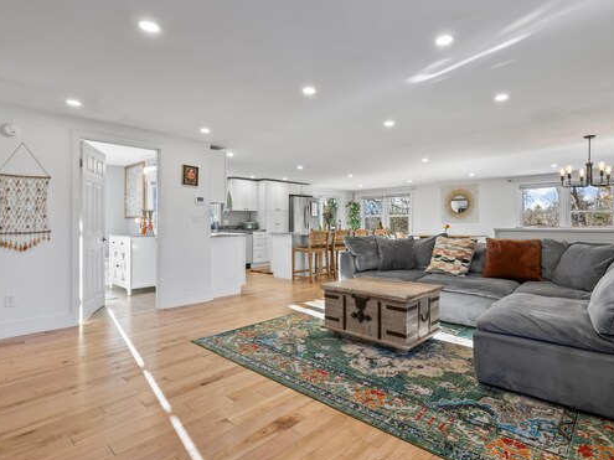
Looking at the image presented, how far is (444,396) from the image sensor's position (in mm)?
2070

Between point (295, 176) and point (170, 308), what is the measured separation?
4.95 m

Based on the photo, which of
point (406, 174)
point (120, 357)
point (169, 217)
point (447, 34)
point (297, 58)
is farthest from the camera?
point (406, 174)

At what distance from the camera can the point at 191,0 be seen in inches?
74.3

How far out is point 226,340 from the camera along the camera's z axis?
323cm

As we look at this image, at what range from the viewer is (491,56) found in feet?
7.80

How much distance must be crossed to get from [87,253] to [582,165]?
27.5 feet

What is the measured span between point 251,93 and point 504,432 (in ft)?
10.0

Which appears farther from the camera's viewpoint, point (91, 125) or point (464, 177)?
point (464, 177)

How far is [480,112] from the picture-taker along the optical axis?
3.57 meters

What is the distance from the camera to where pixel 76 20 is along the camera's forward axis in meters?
2.12

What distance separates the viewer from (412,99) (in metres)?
3.24

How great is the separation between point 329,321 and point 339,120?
2220 mm

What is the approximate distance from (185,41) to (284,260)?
494 centimetres

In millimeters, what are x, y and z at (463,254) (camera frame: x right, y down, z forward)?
(1793, 282, 3908)

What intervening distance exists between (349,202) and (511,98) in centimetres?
876

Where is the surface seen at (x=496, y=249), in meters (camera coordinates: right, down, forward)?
(2.05, 0.21, 3.66)

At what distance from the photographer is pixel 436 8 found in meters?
1.85

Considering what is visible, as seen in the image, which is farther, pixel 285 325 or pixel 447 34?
pixel 285 325

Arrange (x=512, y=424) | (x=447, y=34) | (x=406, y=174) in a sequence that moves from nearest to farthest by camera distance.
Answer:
(x=512, y=424), (x=447, y=34), (x=406, y=174)

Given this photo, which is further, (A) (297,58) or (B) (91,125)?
(B) (91,125)

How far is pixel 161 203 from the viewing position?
4.56 meters

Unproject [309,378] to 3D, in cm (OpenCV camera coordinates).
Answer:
(2, 100, 239)
